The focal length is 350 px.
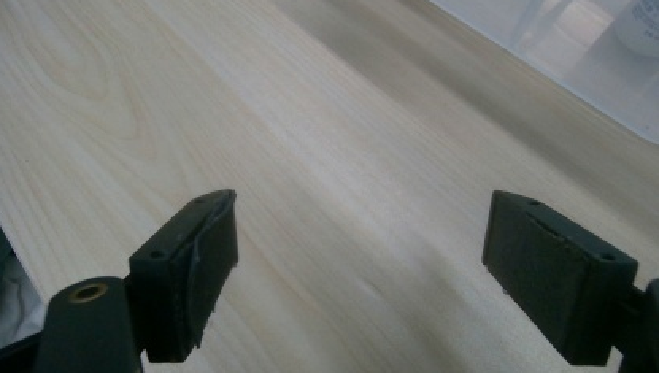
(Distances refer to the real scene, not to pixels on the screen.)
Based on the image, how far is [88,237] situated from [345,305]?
0.104 meters

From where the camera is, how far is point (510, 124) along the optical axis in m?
0.145

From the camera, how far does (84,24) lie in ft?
0.585

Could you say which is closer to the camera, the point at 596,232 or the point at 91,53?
the point at 596,232

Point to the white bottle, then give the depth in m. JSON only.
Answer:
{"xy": [647, 23], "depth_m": 0.146}

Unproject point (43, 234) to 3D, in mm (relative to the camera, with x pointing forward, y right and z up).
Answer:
(136, -114, -19)

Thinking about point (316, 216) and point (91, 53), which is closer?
point (316, 216)

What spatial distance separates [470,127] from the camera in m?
0.145

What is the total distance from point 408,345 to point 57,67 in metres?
0.203

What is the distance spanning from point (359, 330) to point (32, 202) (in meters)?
0.142

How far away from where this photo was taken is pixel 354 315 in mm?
120

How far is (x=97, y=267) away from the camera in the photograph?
130 mm

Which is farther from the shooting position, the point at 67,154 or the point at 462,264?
the point at 67,154

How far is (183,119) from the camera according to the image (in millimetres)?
153

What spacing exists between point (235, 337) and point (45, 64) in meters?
0.165

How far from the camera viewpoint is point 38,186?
5.67 inches

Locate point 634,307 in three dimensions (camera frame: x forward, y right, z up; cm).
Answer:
(6.3, 5.5, -2.2)

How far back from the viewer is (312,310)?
0.121m
